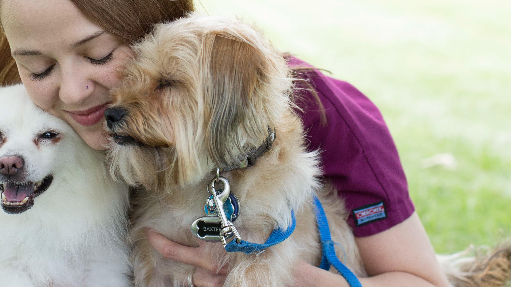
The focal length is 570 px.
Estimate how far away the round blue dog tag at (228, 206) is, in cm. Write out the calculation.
Edge pixels: (204, 207), (239, 207)
True size ≈ 13.7 cm
Size in the image = 239 - 204 = 35 px
Depth = focal length × true size / size in the image = 570 × 13.7 / 35 = 223.1 cm
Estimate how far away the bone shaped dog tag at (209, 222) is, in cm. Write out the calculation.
Edge pixels: (219, 178), (207, 242)
True size ≈ 24.9 cm
Size in the image = √((219 - 207)² + (242 - 178)²) = 65 px
Depth = focal length × true size / size in the image = 570 × 24.9 / 65 = 218.4 cm
